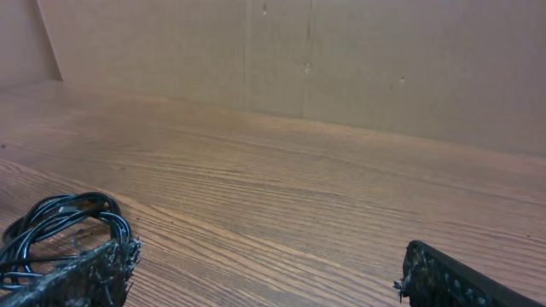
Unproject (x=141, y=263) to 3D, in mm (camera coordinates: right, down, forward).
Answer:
(-139, 119, 295)

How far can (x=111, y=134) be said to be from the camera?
56.7 centimetres

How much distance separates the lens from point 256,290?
26.8 cm

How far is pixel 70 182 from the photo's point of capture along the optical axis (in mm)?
420

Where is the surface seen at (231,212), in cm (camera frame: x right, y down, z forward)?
(-5.1, 8.0, 36.4)

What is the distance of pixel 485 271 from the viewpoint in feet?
0.948

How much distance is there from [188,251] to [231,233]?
5.4 centimetres

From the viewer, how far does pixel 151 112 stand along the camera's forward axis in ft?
2.190

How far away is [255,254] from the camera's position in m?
0.306

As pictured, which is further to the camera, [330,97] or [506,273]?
[330,97]

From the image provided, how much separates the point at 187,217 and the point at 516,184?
19.42 inches

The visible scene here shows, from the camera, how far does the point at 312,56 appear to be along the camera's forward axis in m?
0.581

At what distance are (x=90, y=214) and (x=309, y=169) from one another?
0.309 metres

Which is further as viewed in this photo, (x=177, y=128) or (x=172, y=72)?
(x=172, y=72)

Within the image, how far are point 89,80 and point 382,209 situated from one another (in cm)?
92.1

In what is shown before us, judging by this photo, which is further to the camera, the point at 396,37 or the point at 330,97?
the point at 330,97

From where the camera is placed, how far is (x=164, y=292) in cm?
26.6

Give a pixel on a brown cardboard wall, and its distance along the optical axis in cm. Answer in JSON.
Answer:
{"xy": [341, 60], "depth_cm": 56.3}
